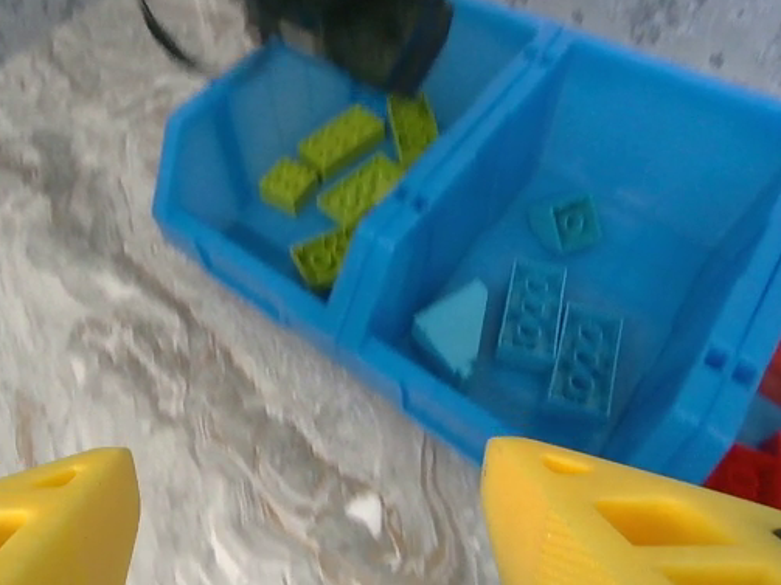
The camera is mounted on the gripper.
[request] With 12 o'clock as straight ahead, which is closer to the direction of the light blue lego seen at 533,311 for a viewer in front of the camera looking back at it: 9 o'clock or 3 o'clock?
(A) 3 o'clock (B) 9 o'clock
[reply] (B)
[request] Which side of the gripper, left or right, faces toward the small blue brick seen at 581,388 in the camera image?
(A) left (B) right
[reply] (B)
